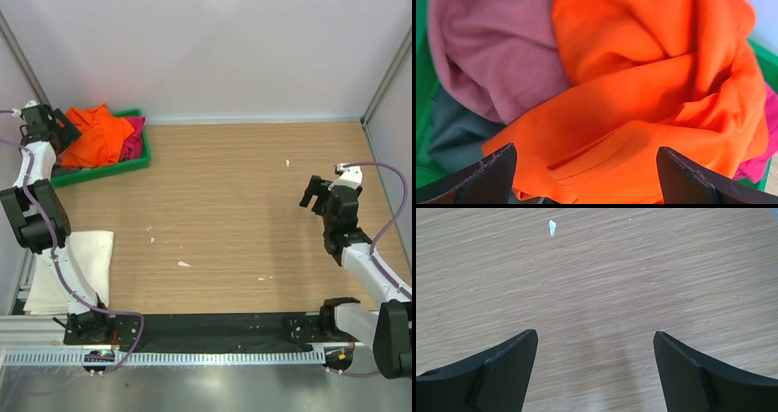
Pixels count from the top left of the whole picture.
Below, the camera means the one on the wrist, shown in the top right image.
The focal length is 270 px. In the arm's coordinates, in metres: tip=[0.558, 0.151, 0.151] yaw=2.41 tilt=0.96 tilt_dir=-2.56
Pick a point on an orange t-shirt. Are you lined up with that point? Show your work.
Orange t-shirt: pixel (648, 82)
Going straight down, the gripper lands at: (571, 145)
Offset right in the picture ~ 0.049 m
Offset up in the picture ~ 0.043 m
Picture right, in the arm's axes = (cos(yaw), sin(yaw)) = (cos(2.41), sin(2.41)) = (-0.744, 0.668)
Picture up, in the arm's axes = (-sin(yaw), cos(yaw)) = (-0.668, -0.744)
Move = offset right * picture right + offset up * picture up = 0.049 * (-0.744, 0.668) + 0.043 * (-0.668, -0.744) = (-0.065, 0.001) m
Target = tip + move = (0.558, 0.151) + (-0.065, 0.001) = (0.493, 0.152) m
Distance to move = sqrt((-0.065)**2 + 0.001**2) = 0.065 m
Lined up (within 0.02 m)? 0.065 >= 0.02, so no
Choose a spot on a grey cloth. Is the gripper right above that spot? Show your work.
Grey cloth: pixel (458, 135)
Going straight down, the gripper lands at: (571, 145)
Offset right in the picture ~ -0.076 m
Offset up in the picture ~ 0.005 m
Picture right, in the arm's axes = (cos(yaw), sin(yaw)) = (cos(2.41), sin(2.41)) = (-0.744, 0.668)
Picture up, in the arm's axes = (-sin(yaw), cos(yaw)) = (-0.668, -0.744)
Move = offset right * picture right + offset up * picture up = -0.076 * (-0.744, 0.668) + 0.005 * (-0.668, -0.744) = (0.053, -0.054) m
Target = tip + move = (0.558, 0.151) + (0.053, -0.054) = (0.611, 0.097) m
Distance to move = sqrt(0.053**2 + (-0.054)**2) = 0.076 m
Lined up (within 0.02 m)? 0.076 >= 0.02, so no
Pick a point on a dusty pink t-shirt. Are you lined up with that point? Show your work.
Dusty pink t-shirt: pixel (485, 40)
Going straight down, the gripper lands at: (571, 145)
Offset right in the picture ~ -0.056 m
Offset up in the picture ~ 0.073 m
Picture right, in the arm's axes = (cos(yaw), sin(yaw)) = (cos(2.41), sin(2.41)) = (-0.744, 0.668)
Picture up, in the arm's axes = (-sin(yaw), cos(yaw)) = (-0.668, -0.744)
Move = offset right * picture right + offset up * picture up = -0.056 * (-0.744, 0.668) + 0.073 * (-0.668, -0.744) = (-0.007, -0.092) m
Target = tip + move = (0.558, 0.151) + (-0.007, -0.092) = (0.551, 0.059) m
Distance to move = sqrt((-0.007)**2 + (-0.092)**2) = 0.092 m
Lined up (within 0.02 m)? 0.092 >= 0.02, so no
